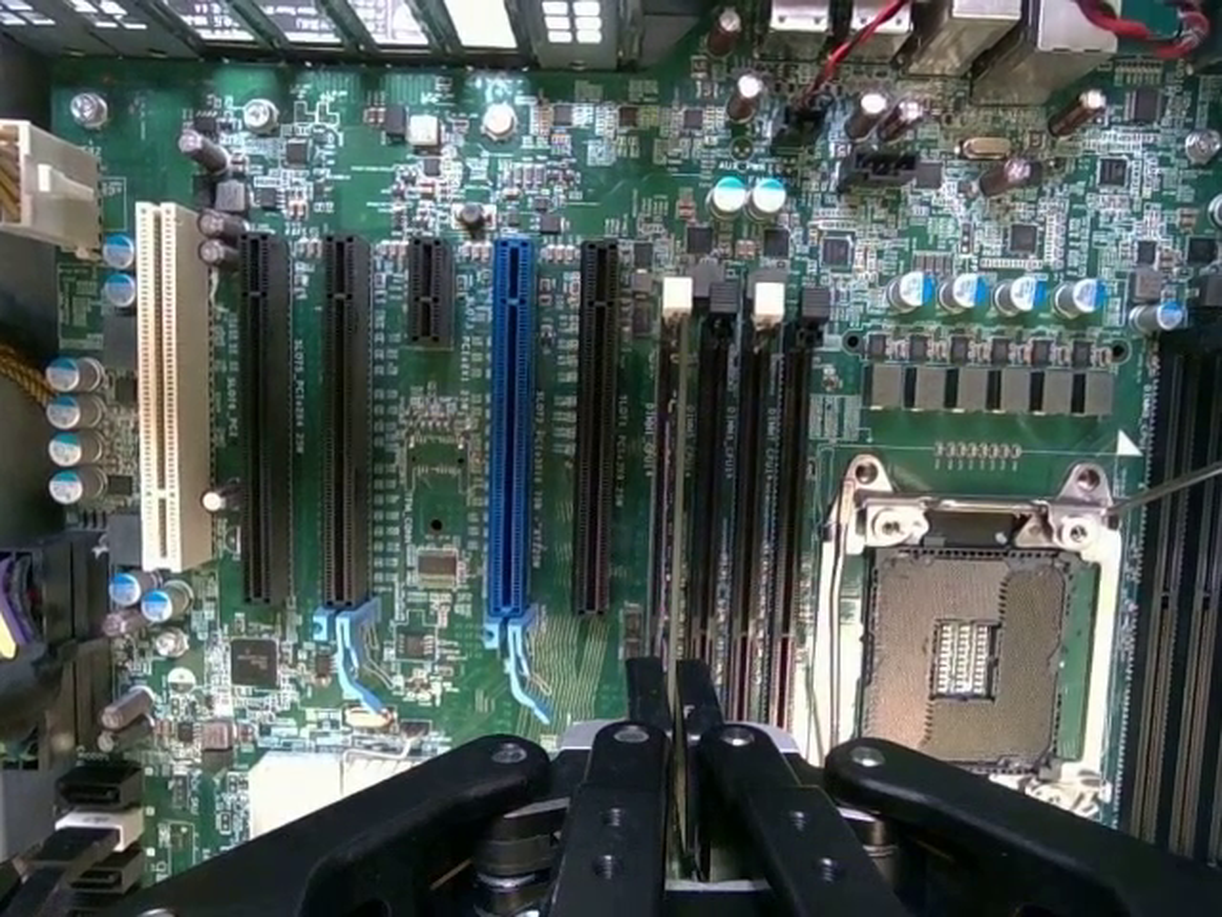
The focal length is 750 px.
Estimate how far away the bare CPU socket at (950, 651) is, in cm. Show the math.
Physical size ≈ 4.9 cm
Endpoints: (868, 641), (1056, 664)
Size in pixels = √((1056 − 868)² + (664 − 641)²) = 189 px
Depth = focal length × physical size ÷ size in pixels = 750 × 4.9 ÷ 189 = 19.4 cm
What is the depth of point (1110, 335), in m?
0.185
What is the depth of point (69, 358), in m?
0.179
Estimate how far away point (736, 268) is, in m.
0.184
